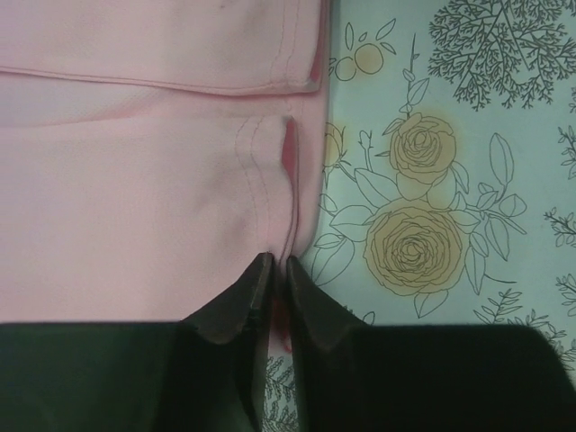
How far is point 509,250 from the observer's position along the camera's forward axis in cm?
13.9

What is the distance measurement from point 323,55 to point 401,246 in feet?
0.280

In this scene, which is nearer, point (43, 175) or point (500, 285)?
point (500, 285)

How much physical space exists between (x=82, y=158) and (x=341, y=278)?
132mm

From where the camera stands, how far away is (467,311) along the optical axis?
0.468 feet

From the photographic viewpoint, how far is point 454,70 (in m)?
0.139

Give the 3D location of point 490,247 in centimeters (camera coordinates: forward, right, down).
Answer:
(14.0, 8.4, 1.1)

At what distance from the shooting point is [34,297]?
0.175 metres

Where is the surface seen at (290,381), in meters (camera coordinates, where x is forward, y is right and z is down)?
(0.156, 0.004, 0.072)

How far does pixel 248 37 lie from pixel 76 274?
0.449 ft

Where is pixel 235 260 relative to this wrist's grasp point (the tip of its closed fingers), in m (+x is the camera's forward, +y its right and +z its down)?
(0.007, -0.019, 0.000)

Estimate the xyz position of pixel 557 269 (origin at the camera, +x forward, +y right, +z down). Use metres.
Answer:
(0.137, 0.108, 0.020)

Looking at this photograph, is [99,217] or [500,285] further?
[99,217]

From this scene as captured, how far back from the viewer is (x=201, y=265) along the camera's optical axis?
15.9 centimetres

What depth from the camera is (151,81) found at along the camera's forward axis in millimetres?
157

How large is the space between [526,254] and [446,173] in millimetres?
45

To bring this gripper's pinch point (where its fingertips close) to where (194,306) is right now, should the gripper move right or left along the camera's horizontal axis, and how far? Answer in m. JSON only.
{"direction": "left", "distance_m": 0.038}

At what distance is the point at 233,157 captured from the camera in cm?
15.1

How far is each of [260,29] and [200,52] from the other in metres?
0.028

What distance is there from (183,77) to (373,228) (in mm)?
105

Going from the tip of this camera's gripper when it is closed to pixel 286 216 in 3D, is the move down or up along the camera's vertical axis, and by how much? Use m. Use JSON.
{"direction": "up", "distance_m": 0.019}

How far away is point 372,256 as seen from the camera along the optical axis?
0.485 ft

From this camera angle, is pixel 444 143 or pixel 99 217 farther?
pixel 99 217

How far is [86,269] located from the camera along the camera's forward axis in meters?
0.169

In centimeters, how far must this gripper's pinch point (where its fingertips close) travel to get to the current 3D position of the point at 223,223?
2.9
